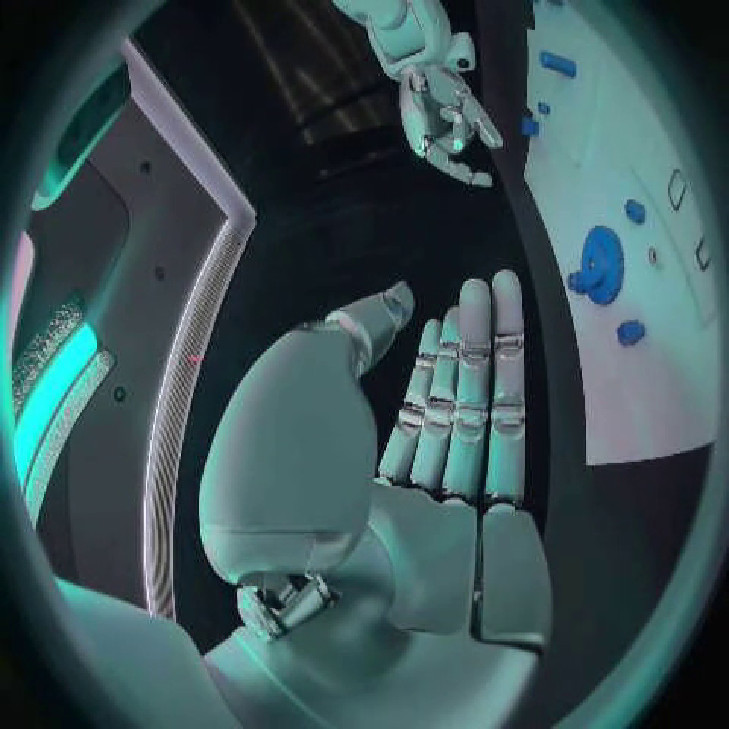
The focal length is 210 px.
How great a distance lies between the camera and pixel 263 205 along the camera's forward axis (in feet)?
4.842

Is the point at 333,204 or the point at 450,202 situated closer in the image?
the point at 450,202

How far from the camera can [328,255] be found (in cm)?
95.1

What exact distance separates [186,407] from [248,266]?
840mm

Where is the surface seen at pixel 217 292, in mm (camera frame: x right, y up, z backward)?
(-1039, 400, -1182)

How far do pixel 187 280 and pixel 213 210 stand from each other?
21.86 inches

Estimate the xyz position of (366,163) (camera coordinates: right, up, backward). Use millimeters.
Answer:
(0, 1069, -1122)

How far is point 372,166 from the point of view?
110.0 centimetres

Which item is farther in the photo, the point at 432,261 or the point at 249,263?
the point at 249,263

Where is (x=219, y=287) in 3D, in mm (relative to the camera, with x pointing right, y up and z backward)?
(-1036, 428, -1192)

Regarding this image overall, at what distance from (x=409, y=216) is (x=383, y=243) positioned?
0.585 ft

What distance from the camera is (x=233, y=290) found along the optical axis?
1.183 metres

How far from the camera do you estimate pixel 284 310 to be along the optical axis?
93.5cm

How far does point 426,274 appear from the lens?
0.744 m

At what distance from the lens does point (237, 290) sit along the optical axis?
1158 mm

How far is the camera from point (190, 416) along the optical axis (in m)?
0.971

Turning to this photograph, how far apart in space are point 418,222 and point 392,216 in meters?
0.139

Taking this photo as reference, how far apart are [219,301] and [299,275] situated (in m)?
0.713

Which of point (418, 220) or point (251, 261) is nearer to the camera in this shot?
point (418, 220)

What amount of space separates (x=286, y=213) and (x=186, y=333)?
3.098ft

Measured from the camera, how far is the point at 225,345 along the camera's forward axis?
1.029 metres
